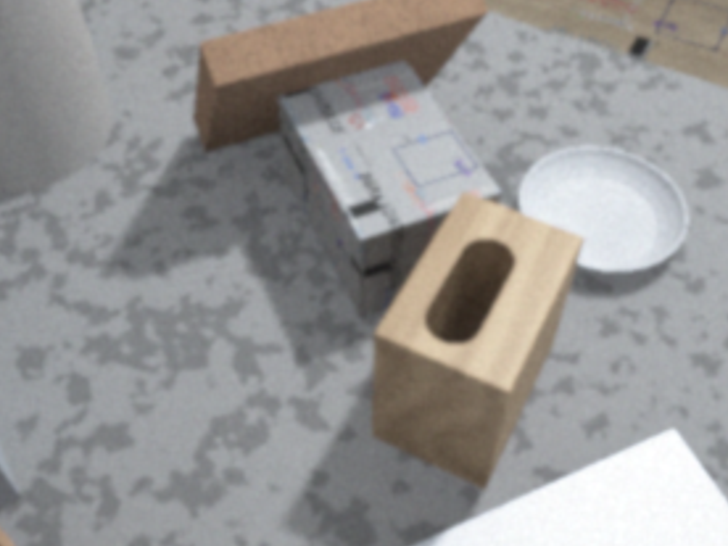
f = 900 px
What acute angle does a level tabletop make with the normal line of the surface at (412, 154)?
Around 90 degrees

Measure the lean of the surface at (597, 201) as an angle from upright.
Around 90 degrees

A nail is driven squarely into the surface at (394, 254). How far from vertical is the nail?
Around 90 degrees

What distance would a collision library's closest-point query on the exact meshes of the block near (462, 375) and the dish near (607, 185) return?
Around 1.2 inches

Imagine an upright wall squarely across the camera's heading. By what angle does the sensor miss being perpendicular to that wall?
Around 38 degrees

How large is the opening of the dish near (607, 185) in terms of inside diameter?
Around 2.4 inches

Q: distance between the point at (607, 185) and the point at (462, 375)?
Around 6.0 inches

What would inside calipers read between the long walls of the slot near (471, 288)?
Around 0.6 inches

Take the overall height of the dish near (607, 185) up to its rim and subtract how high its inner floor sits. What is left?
Around 0.3 inches

